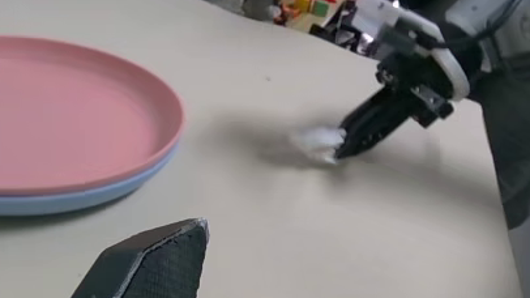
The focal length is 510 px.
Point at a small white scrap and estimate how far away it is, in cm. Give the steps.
Pixel: (319, 141)
Endpoints: (294, 145), (340, 145)
Span in pixels = 340 - 294 = 46 px
Physical span ≈ 3.7 cm
Depth = focal length * physical span / span in pixels = 510 * 3.7 / 46 = 41.0 cm
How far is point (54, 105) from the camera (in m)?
0.37
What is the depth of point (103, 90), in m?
0.40
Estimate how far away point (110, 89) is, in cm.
39.7
